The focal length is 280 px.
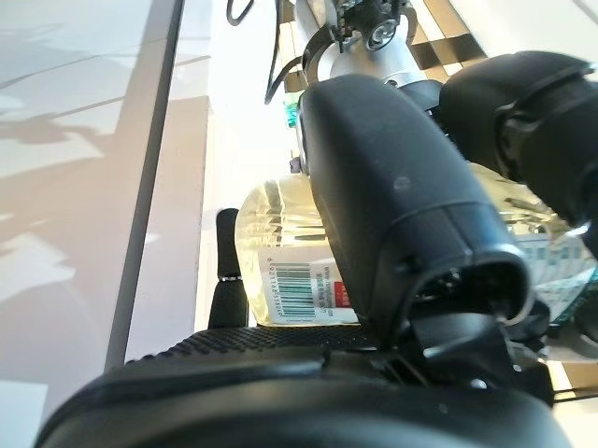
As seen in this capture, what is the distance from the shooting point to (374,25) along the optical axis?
13.7 cm

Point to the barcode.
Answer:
[291,297]

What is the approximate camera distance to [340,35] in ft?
0.497

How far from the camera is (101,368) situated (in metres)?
0.198

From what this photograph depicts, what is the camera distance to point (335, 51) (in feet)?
0.531

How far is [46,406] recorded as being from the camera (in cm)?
19.7

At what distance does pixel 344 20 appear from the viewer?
145mm

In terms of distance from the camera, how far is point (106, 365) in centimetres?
19.8
